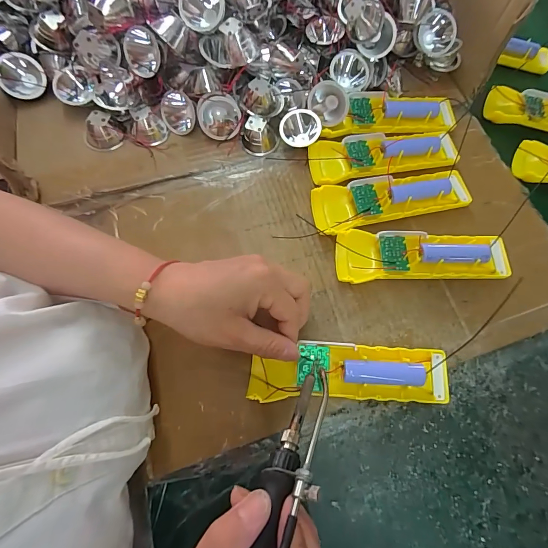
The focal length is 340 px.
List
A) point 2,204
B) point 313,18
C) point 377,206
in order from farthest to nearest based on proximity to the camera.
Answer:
point 313,18 → point 377,206 → point 2,204

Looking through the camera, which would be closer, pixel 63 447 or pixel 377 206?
pixel 63 447

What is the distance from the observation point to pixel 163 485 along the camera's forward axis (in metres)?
0.29

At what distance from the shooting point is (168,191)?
36.5 centimetres

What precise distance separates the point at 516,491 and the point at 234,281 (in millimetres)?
265

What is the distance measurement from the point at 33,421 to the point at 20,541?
0.160 feet

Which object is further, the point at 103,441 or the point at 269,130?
the point at 269,130

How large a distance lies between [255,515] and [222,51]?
38.6 cm

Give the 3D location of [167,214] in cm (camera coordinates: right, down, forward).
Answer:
(-10.5, -6.2, 36.3)

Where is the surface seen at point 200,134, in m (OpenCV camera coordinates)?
(-0.076, -0.152, 0.377)

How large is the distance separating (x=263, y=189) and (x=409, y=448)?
274 millimetres

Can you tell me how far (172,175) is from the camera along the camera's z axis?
1.197 feet

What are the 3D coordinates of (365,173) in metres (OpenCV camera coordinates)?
(0.095, -0.104, 0.338)

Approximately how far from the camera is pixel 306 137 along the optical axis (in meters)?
0.37

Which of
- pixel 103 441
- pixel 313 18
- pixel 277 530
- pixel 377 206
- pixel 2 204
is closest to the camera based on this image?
pixel 277 530

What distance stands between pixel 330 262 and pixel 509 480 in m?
0.23

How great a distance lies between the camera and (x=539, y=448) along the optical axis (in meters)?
0.26

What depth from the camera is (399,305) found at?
1.008 feet

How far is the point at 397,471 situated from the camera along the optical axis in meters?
0.27

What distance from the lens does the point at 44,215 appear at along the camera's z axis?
0.884 feet

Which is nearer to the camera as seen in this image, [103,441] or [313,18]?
[103,441]

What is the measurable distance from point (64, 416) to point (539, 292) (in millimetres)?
370

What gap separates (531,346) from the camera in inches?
11.05
